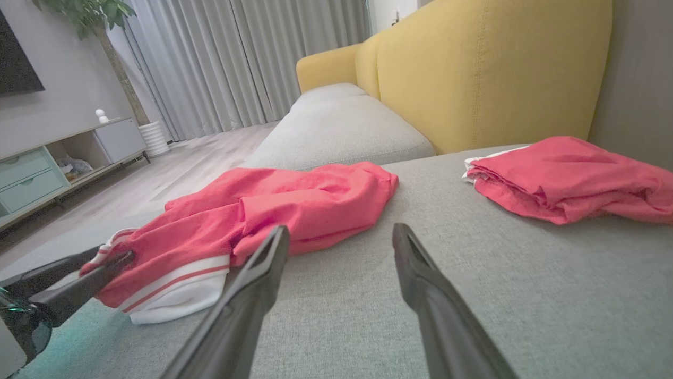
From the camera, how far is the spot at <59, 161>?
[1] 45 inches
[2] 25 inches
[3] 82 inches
3
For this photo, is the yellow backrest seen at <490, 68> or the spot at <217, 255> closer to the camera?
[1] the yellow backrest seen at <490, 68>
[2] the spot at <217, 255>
2
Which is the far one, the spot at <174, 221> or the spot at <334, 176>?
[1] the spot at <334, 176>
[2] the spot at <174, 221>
1
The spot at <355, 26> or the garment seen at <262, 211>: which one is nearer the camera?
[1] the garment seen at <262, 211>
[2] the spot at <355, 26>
1
